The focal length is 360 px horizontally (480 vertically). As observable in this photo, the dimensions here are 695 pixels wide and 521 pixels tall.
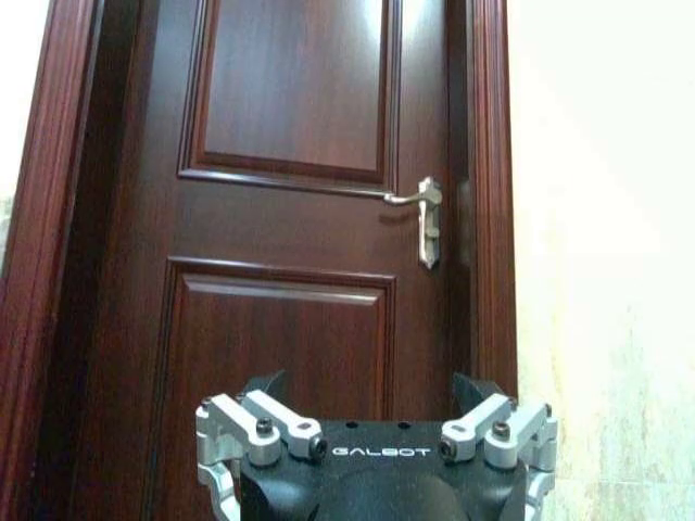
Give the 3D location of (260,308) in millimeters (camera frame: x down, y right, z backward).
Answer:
(66, -185, -697)

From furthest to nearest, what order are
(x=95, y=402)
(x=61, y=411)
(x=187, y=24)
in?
(x=187, y=24), (x=95, y=402), (x=61, y=411)

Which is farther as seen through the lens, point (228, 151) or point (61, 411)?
point (228, 151)

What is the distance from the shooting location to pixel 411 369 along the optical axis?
2.328ft

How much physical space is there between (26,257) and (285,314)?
416 millimetres

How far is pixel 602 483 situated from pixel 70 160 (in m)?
0.998

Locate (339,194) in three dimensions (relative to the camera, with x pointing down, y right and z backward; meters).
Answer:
(-0.109, -0.031, -0.744)

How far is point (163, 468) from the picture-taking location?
0.639 m

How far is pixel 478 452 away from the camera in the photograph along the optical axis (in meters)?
0.131

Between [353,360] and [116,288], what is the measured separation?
0.464m

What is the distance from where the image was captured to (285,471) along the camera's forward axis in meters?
0.127

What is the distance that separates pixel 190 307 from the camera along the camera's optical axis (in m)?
0.681

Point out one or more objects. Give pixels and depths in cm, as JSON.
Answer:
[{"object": "dark wooden door", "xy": [293, 229], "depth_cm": 72.4}]

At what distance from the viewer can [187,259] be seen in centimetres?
69.2

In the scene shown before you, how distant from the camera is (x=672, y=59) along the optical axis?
0.759 metres

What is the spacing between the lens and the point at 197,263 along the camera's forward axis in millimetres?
693

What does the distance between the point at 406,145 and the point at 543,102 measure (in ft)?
0.913

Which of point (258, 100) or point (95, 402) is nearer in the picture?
point (95, 402)
